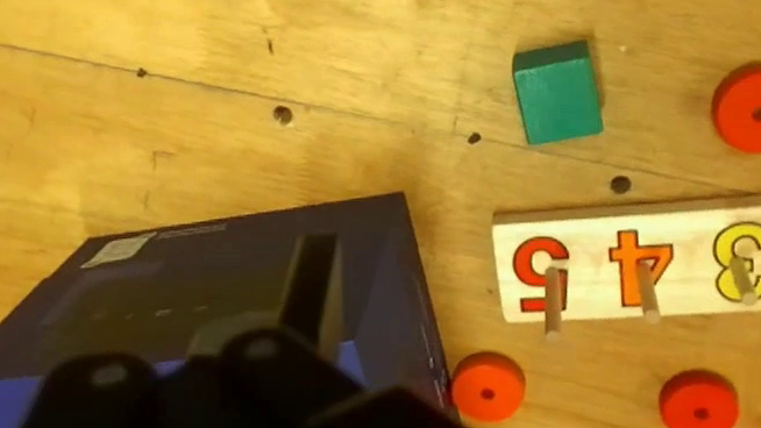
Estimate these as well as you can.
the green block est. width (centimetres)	3.2
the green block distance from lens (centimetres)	34.6
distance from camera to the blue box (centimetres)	37.1
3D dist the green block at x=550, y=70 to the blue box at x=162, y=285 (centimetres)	19.0
